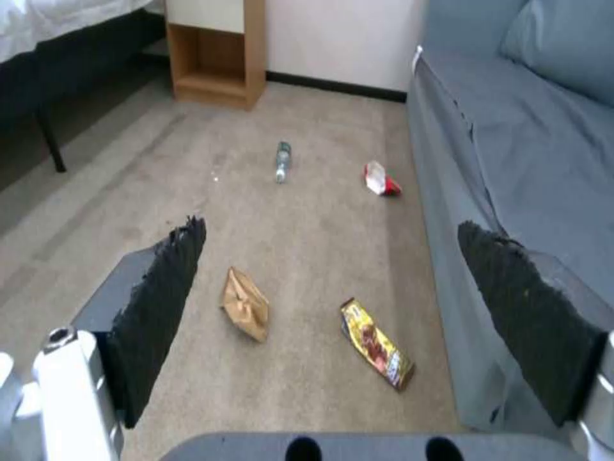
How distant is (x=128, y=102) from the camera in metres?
1.549

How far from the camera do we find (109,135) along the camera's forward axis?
4.323 feet

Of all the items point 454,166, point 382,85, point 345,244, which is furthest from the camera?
point 382,85

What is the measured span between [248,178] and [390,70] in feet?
3.504

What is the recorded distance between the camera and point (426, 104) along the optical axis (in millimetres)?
1179

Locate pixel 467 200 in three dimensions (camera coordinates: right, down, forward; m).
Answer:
(0.355, -0.055, 0.696)

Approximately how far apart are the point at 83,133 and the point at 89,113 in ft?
0.557

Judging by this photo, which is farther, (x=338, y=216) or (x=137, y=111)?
(x=137, y=111)

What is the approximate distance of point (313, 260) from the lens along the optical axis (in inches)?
37.04

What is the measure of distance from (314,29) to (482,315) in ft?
5.115

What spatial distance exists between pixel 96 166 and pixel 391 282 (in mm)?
1108

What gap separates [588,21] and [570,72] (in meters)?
0.124

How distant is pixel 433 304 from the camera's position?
87.7cm

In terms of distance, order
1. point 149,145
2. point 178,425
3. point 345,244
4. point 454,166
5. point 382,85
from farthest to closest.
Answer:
point 382,85 > point 149,145 > point 345,244 > point 454,166 > point 178,425

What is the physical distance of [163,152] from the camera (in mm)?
1269

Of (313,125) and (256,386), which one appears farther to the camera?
(313,125)

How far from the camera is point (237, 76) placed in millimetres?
1708

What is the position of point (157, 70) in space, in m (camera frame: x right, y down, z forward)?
(-0.920, -0.736, 1.868)

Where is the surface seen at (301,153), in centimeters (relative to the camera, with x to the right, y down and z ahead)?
(-3.2, -26.1, 136.8)

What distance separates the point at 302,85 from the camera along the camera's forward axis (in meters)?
1.903

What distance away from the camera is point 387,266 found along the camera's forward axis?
0.954m

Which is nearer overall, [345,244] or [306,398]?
[306,398]

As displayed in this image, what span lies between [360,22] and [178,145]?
42.95 inches
